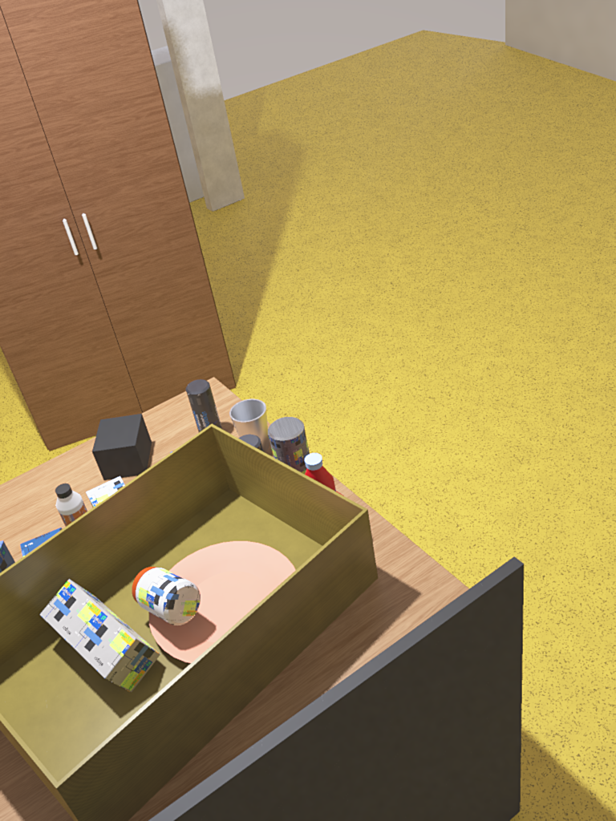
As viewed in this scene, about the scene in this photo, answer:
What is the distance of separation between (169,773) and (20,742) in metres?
0.224

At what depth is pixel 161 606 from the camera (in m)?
1.309

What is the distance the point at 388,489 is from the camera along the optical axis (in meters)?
2.475

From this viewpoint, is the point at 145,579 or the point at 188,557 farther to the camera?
the point at 188,557

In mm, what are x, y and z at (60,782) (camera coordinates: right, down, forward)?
(-312, 468, 1015)

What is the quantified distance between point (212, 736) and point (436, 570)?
0.468 m

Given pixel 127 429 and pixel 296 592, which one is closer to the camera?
pixel 296 592

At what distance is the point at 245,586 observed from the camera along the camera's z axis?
143.7cm

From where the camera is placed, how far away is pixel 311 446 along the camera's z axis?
2695 millimetres

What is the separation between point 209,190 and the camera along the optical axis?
4322 millimetres

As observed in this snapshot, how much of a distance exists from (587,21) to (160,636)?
5.146m

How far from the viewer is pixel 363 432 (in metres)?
2.710

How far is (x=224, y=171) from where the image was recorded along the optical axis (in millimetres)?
4326

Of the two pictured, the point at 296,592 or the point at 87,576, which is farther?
the point at 87,576

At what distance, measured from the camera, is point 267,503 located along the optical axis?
1.562 metres

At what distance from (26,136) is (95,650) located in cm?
162.4

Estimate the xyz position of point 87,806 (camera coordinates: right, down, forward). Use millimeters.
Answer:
(-291, 523, 1064)

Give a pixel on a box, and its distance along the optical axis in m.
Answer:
(122, 446), 1.688 m
